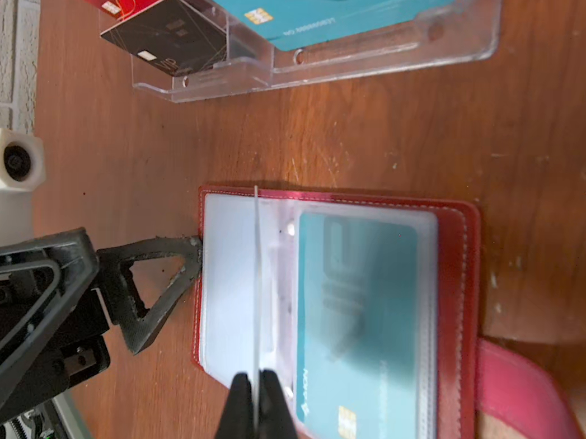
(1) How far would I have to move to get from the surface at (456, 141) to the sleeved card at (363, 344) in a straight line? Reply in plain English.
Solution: I get 8 centimeters.
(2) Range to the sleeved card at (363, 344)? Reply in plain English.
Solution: It's about 15 centimeters away.
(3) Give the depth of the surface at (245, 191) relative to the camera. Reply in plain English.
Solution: I'd estimate 20 centimeters.
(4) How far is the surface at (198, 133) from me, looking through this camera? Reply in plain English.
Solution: I'd estimate 23 centimeters.
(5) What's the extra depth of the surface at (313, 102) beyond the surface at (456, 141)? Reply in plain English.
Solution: It's 4 centimeters deeper.
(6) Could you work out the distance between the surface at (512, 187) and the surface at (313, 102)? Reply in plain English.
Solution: It's about 9 centimeters.
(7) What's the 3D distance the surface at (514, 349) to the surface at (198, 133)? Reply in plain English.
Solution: About 19 centimeters apart.
